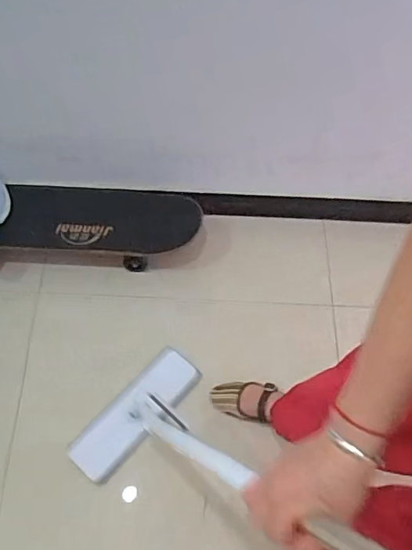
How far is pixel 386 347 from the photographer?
37.7cm

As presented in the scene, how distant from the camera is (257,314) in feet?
4.29

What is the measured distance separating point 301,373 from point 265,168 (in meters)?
0.52

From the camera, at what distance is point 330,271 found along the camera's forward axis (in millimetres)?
1352

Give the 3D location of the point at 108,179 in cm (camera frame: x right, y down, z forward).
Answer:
(-25.7, -25.1, 129.8)

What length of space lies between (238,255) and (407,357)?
102.0 cm

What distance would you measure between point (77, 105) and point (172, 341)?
0.59 meters

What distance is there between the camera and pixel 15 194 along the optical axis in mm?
1282

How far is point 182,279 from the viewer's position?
1.33m

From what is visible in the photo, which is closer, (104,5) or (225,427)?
(104,5)

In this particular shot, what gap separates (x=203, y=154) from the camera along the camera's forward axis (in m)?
1.23

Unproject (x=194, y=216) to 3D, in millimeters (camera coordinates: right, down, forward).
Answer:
(-33, -162, 1394)

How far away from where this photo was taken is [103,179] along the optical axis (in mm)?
1302

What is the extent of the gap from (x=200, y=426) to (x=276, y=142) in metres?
0.69

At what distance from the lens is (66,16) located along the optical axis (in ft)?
2.67

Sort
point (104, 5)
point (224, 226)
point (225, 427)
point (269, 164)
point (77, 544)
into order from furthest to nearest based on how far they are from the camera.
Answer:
point (224, 226) → point (269, 164) → point (225, 427) → point (77, 544) → point (104, 5)

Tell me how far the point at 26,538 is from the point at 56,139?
2.918ft

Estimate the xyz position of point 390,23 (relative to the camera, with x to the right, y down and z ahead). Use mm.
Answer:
(302, -411, 855)

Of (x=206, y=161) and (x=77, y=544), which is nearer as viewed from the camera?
(x=77, y=544)

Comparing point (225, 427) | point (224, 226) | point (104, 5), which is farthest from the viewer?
point (224, 226)

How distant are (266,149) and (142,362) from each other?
599 mm

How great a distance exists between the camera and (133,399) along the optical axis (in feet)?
3.74

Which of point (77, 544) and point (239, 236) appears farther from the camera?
point (239, 236)
